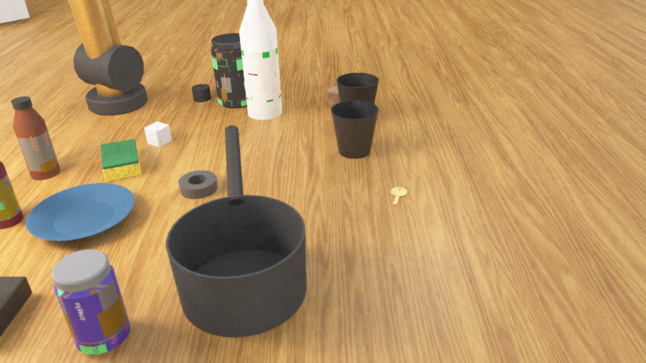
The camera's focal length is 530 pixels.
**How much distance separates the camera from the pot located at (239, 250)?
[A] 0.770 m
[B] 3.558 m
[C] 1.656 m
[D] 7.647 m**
A

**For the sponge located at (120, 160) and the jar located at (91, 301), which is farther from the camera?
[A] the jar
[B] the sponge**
B

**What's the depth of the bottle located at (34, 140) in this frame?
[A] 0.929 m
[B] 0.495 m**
A

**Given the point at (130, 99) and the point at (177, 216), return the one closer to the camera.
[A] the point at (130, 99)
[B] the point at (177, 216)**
B

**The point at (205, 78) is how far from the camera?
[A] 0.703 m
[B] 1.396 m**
B

